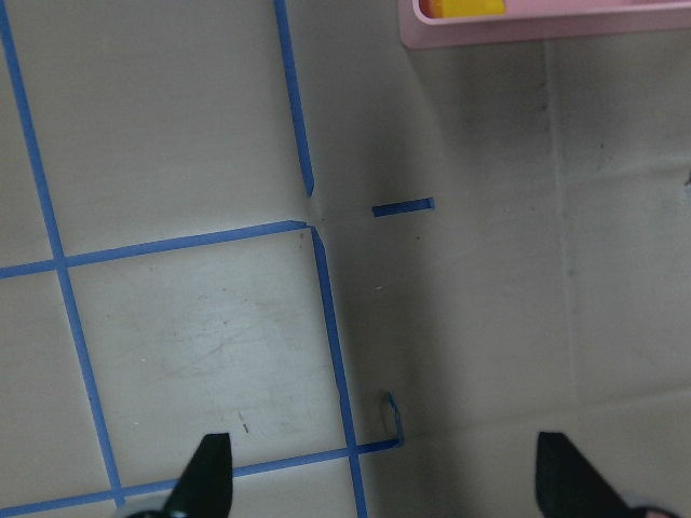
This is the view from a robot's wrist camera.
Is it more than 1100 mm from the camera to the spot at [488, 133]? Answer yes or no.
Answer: no
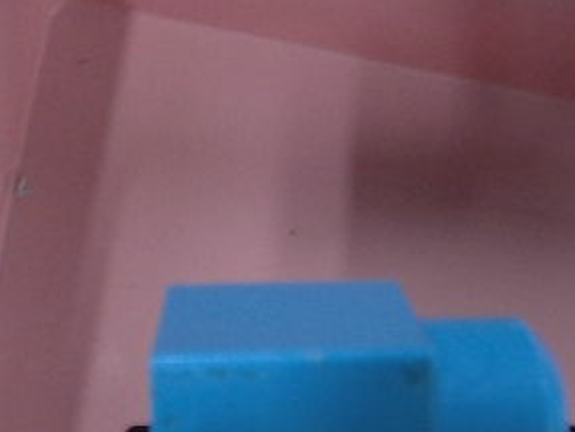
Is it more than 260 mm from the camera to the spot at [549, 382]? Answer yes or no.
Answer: no
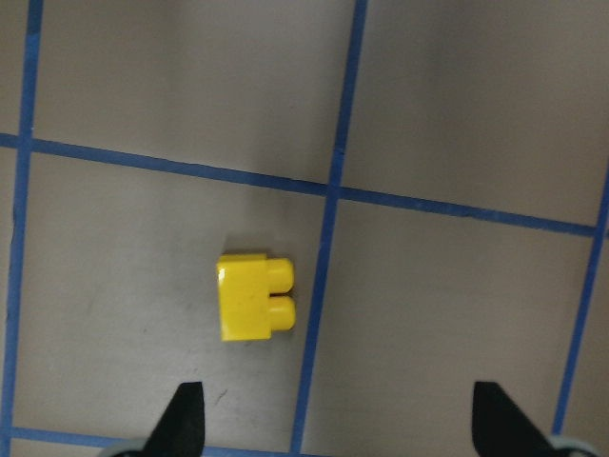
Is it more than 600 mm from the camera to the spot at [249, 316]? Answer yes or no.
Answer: no
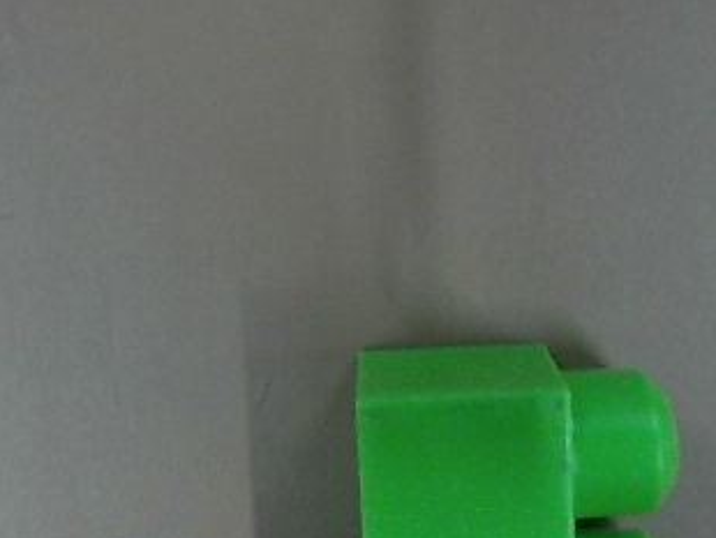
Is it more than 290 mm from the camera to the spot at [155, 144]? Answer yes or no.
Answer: no
